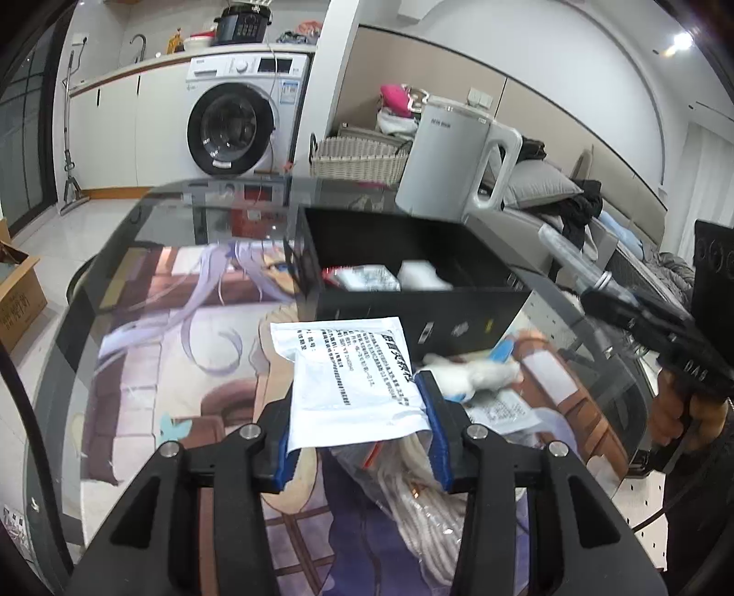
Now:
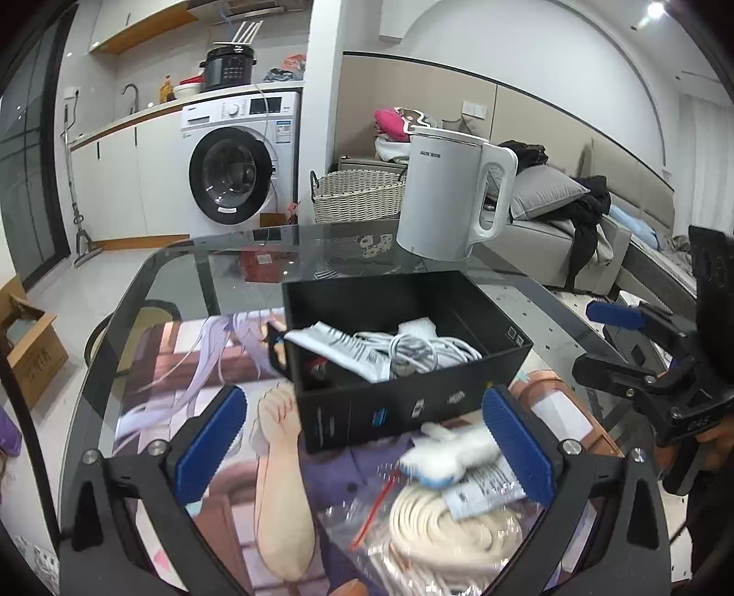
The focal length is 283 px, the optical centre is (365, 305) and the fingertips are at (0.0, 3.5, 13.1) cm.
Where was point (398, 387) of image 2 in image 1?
[411, 304]
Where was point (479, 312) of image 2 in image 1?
[478, 260]
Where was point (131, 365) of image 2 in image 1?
[124, 285]
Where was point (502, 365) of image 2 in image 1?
[502, 305]
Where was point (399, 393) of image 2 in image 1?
[410, 312]
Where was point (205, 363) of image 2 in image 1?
[204, 285]
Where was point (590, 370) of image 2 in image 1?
[591, 302]
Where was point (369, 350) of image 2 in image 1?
[381, 272]
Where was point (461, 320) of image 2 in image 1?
[459, 268]
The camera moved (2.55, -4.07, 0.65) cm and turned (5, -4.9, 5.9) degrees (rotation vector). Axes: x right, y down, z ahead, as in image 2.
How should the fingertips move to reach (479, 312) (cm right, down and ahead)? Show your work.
Same point in image 1: (478, 260)
Lens distortion: too large to triangulate
Depth by eye ~ 25.1 cm
Right of the camera ~ 10.7 cm
Down from the camera ~ 0.7 cm
From the fingertips = (right, down, depth) - fingertips = (10.7, 0.7, 25.1) - (0.0, 3.5, 13.1) = (10.7, -2.8, 12.0) cm
If I closed now, would that point be between the fingertips? no
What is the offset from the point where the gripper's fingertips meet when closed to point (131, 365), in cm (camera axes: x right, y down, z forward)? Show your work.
Same point in image 1: (124, 285)
Lens distortion: too large to triangulate
Depth by eye ~ 21.6 cm
Right of the camera ~ -24.6 cm
Down from the camera ~ 6.4 cm
From the fingertips = (right, down, depth) - fingertips = (-24.6, 6.4, 21.6) - (0.0, 3.5, 13.1) = (-24.6, 2.9, 8.5) cm
If I closed now, would that point be between the fingertips? no
